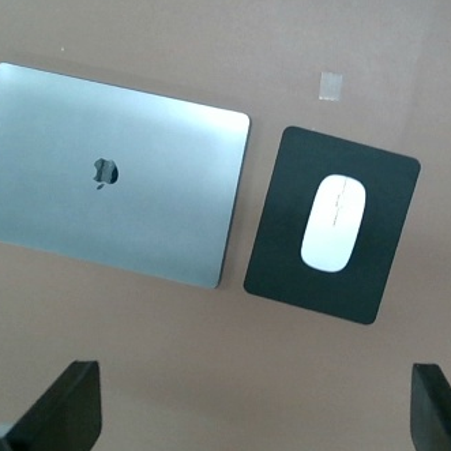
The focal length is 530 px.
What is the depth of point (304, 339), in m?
0.640
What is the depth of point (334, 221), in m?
0.619
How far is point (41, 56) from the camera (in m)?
0.615
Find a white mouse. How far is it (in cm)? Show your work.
Position in the image: (338, 203)
Opposite edges: (320, 270), (347, 177)
Span in the image = √((347 - 320)² + (270 - 177)²) = 97 px
Actual span ≈ 11.5 cm
Distance from the camera = focal length × actual span / span in the image = 530 × 11.5 / 97 = 62.8 cm
